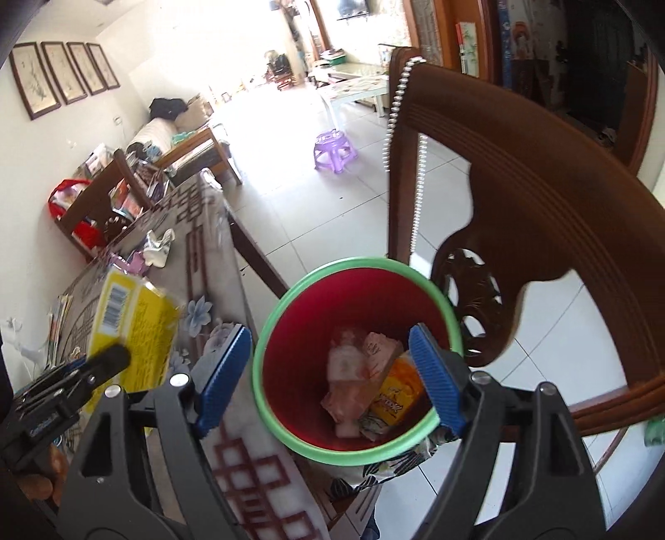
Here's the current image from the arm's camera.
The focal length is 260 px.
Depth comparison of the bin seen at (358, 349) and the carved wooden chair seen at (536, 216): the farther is the bin.
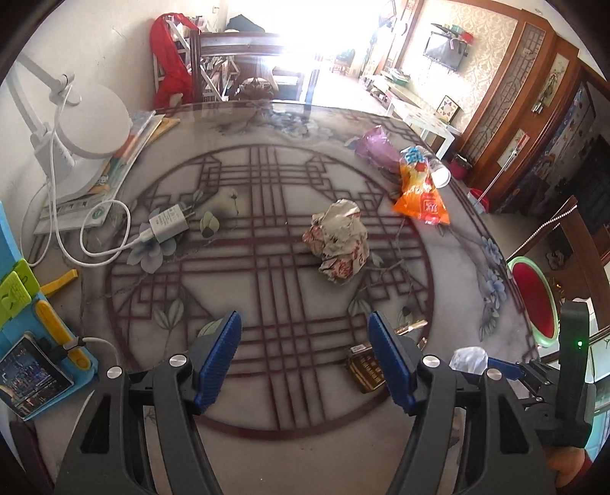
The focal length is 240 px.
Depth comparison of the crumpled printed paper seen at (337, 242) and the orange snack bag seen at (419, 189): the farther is the orange snack bag.
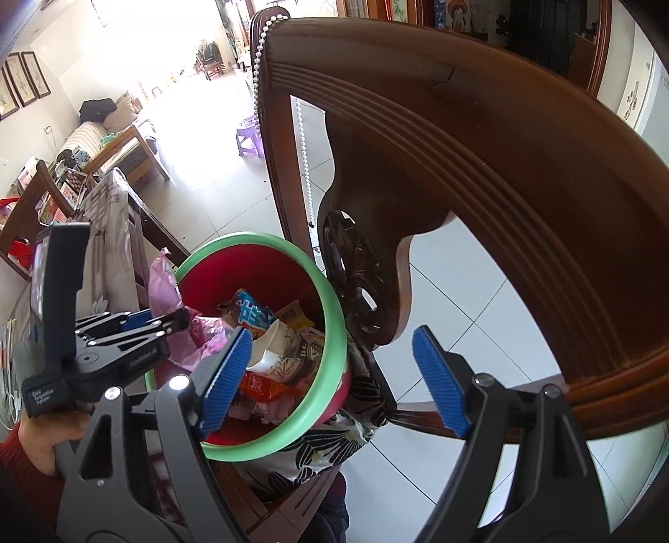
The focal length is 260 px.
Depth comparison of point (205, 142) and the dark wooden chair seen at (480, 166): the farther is point (205, 142).
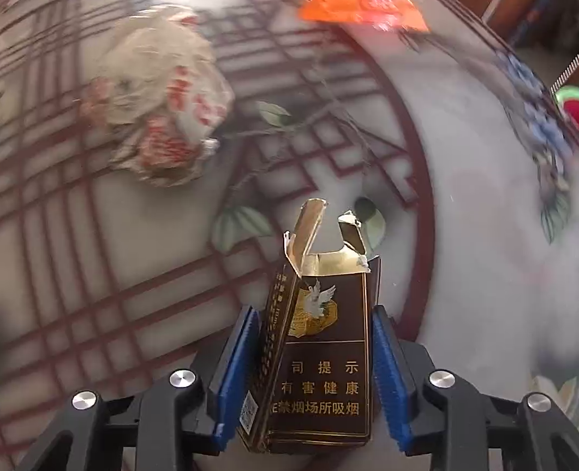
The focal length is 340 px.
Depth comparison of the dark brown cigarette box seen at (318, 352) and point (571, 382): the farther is point (571, 382).
